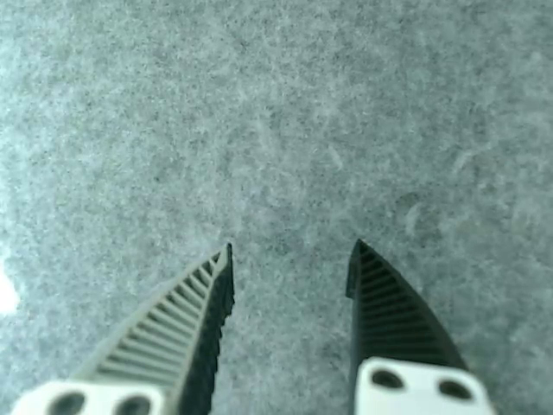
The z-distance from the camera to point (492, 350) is 14.8 centimeters.
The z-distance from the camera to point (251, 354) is 15.1 centimeters.
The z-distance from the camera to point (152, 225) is 15.7 centimeters.
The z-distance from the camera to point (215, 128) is 16.0 centimeters.
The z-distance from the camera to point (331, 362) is 15.0 centimeters.
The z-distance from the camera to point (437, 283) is 15.0 centimeters.
